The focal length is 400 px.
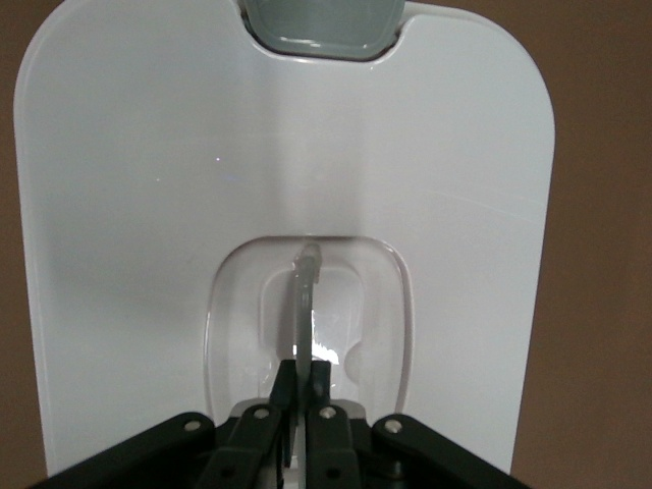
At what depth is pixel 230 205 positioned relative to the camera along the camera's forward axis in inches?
6.44

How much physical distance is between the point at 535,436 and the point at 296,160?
0.399 m

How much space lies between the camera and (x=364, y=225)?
0.175 metres

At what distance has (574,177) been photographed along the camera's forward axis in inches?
13.95

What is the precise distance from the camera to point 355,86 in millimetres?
161

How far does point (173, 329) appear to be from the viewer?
17.2 cm

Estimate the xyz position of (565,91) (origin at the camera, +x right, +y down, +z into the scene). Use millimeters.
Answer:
(204, -136, 338)

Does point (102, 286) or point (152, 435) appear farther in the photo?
point (102, 286)

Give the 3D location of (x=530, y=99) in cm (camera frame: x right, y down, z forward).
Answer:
(9.1, -6.8, 17.7)

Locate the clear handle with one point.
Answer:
(305, 295)

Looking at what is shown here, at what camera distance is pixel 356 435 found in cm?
11.4

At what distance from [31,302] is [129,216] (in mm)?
55

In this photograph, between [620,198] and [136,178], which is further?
[620,198]

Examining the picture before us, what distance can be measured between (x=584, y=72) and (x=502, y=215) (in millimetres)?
244

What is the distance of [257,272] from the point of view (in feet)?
0.571

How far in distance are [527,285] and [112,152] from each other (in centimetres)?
19.9

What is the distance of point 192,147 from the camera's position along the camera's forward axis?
0.157 meters

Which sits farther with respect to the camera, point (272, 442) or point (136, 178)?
point (136, 178)
